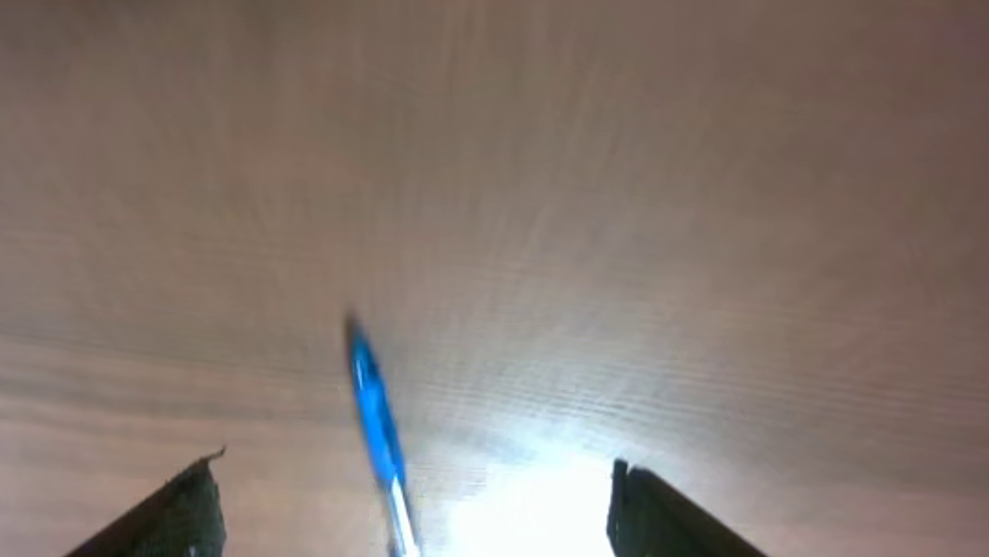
I need to line up with the blue-capped marker. How far sideways?
Left by 15 millimeters
What is the distance between the camera and the blue-capped marker?
214 millimeters
